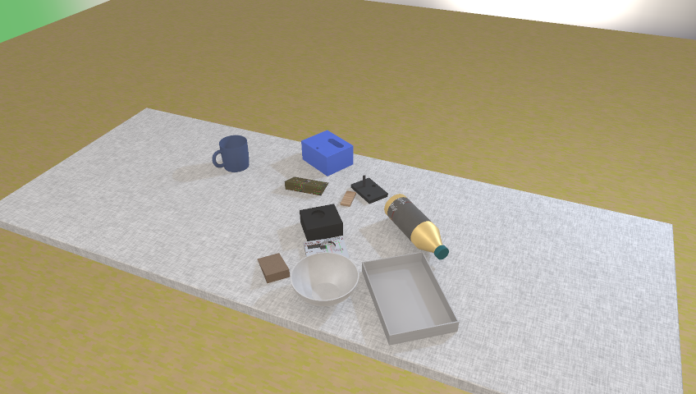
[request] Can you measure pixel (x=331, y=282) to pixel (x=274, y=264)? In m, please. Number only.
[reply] 0.133
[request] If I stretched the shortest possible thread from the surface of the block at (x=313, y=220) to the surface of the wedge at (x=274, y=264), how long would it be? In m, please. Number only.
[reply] 0.070
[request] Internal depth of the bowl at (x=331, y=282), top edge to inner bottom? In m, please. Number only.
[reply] 0.049
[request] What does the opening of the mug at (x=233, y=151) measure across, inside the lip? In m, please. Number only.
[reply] 0.071
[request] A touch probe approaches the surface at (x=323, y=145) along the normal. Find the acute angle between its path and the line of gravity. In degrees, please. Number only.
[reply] 1
